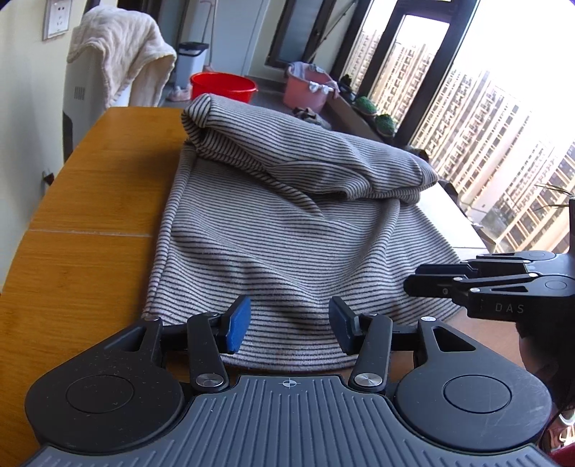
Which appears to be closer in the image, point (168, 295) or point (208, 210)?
point (168, 295)

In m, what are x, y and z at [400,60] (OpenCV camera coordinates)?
(0.773, -1.213, 1.443)

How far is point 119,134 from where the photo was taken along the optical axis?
271mm

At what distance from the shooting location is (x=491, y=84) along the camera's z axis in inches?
33.07

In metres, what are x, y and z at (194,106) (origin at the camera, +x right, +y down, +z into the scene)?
(-0.081, -0.113, 0.205)

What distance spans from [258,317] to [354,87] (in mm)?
2345

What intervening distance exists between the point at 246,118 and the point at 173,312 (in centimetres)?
17.4

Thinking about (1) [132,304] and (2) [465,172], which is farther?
(2) [465,172]

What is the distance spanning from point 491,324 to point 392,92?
1.769 metres

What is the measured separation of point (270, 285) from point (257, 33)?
8.320 feet

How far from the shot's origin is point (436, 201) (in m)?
0.393

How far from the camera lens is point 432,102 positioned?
1.186m

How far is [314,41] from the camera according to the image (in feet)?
6.644

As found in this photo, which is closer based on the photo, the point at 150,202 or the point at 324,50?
the point at 150,202

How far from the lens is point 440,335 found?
0.081m

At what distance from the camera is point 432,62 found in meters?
1.082

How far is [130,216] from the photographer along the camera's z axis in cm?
19.6
